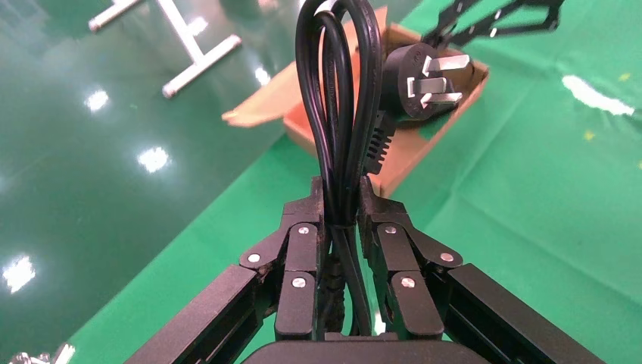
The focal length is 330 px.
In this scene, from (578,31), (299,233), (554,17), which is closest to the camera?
(299,233)

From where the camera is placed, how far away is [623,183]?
417 millimetres

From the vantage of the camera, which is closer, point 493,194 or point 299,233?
point 299,233

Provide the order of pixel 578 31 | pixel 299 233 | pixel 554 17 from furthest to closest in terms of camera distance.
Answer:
pixel 578 31
pixel 554 17
pixel 299 233

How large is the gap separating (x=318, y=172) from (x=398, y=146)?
123 millimetres

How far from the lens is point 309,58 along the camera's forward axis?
0.142m

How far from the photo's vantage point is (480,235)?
416 millimetres

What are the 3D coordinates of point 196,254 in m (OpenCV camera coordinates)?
(-0.175, 0.096, 0.460)

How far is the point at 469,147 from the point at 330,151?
1.264 feet

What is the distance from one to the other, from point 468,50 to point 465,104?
0.152m

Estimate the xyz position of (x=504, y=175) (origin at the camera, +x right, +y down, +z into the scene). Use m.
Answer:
(0.248, -0.014, 0.445)

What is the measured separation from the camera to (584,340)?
35.3cm

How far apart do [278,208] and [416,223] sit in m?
0.191

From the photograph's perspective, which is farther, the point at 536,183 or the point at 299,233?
the point at 536,183

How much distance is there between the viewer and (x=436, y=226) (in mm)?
428

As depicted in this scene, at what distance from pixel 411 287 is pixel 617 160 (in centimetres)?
50.1

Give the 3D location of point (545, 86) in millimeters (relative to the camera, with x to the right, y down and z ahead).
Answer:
(340, -152, 496)

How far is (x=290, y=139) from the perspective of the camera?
51.9 cm

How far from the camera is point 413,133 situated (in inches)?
19.27

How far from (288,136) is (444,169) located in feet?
0.771

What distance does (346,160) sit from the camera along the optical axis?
0.145m

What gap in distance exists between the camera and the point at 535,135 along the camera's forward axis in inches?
18.27
